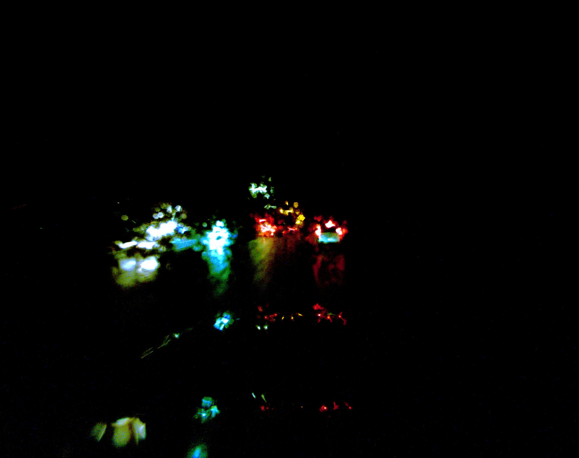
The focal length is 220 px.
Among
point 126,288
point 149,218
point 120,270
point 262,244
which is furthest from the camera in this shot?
point 262,244

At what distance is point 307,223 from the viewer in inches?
575

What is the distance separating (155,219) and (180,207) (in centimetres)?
3933

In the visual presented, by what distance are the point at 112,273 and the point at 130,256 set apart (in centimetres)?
746

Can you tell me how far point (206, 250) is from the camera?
16.0m

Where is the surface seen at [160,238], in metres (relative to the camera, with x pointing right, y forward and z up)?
(-9.20, 15.00, -0.72)

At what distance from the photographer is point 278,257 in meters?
11.5

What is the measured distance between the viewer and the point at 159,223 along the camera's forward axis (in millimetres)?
21974

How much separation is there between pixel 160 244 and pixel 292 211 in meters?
50.9

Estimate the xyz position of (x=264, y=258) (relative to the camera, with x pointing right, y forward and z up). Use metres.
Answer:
(-1.48, 11.06, -1.54)

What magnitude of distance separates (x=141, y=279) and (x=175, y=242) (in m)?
10.8

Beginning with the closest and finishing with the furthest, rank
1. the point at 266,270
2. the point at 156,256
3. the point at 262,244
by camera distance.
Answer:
the point at 266,270, the point at 156,256, the point at 262,244

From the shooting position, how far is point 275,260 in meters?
10.2

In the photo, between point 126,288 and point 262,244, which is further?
point 262,244

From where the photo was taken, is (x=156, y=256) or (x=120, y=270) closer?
(x=120, y=270)

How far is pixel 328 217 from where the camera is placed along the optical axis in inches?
573

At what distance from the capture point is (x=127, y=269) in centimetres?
826

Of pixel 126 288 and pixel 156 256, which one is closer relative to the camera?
pixel 126 288

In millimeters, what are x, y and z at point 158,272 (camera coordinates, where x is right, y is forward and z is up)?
(-5007, 8004, -1639)

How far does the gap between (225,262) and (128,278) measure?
1429 centimetres

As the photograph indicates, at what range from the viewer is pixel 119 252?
15031mm

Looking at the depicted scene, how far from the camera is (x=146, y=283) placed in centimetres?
625

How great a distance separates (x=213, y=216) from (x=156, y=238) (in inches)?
268
